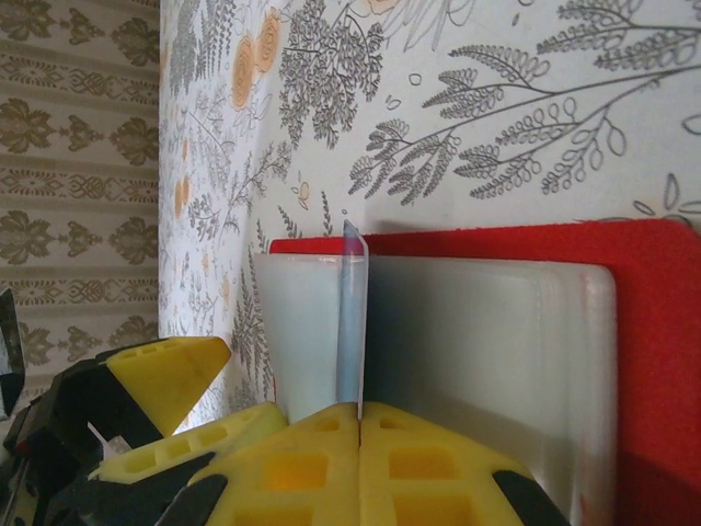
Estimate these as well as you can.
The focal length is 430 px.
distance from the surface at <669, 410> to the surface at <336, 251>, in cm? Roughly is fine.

About 10 centimetres.

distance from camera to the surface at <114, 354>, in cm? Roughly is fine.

Roughly 24 centimetres from the viewpoint.

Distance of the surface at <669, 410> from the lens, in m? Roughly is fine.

About 0.06 metres from the camera.

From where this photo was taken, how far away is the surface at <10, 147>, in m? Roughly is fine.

Roughly 0.53 metres.

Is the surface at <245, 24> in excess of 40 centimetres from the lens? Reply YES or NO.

NO

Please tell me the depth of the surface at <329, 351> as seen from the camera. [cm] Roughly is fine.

Roughly 13 centimetres from the viewpoint.

